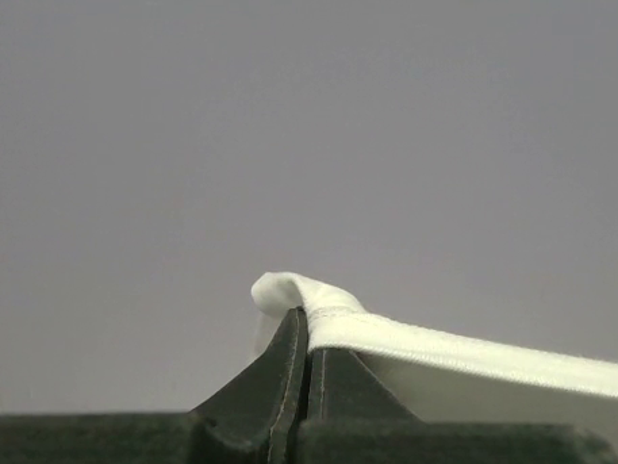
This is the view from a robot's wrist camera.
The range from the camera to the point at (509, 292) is six hundred twenty-seven millimetres.
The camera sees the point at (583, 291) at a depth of six hundred twenty-six millimetres.
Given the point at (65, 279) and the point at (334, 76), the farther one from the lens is the point at (65, 279).
